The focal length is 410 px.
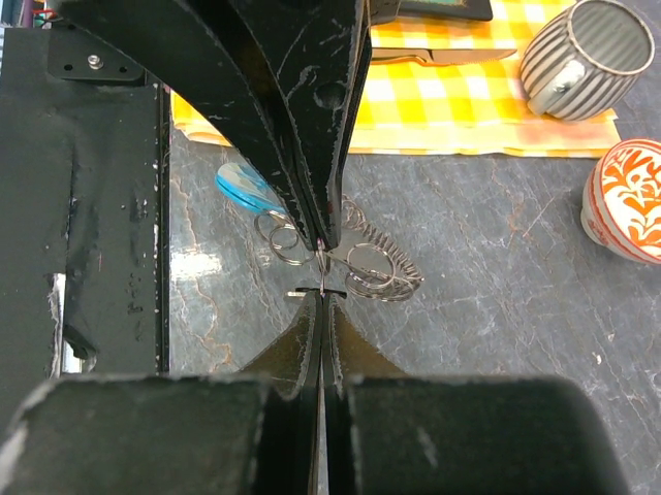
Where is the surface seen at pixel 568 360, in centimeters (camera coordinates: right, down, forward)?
(20.4, 9.5, 33.9)

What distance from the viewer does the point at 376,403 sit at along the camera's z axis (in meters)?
0.03

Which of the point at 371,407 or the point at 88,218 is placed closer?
the point at 371,407

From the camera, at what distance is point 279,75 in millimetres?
86

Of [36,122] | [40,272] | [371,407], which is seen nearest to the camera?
[371,407]

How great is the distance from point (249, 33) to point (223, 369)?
0.25 m

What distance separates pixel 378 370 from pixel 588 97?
1.289 ft

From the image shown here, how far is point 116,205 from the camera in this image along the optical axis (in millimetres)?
300

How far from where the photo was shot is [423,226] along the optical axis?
1.145 feet

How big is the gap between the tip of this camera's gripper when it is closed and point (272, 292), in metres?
0.16

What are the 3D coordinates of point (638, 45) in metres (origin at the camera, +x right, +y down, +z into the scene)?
(0.284, -0.186, 0.367)

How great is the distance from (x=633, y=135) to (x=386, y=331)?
361mm

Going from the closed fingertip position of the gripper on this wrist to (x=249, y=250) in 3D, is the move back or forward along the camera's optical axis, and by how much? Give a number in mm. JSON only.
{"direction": "forward", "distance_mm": 164}

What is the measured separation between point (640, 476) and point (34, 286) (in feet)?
1.57

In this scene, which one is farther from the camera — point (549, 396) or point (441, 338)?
point (441, 338)

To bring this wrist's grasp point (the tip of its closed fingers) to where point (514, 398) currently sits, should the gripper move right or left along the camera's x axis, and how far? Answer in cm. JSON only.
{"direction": "right", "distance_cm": 1.7}

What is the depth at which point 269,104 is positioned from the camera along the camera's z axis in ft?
0.32

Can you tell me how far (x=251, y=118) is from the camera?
0.325 feet

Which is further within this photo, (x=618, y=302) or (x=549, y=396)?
(x=618, y=302)

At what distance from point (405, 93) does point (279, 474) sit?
383 millimetres

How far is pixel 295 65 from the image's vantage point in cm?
8.3

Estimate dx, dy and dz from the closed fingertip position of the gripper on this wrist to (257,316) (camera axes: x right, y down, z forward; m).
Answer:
(-0.051, 0.029, 0.150)

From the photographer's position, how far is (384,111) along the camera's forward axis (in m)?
0.37

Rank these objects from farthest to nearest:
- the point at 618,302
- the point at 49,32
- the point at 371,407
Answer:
the point at 618,302
the point at 49,32
the point at 371,407

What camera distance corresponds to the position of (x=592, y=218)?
0.34 m

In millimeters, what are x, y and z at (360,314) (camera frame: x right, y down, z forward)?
(25, 51, 315)

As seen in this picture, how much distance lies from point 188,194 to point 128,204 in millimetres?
44
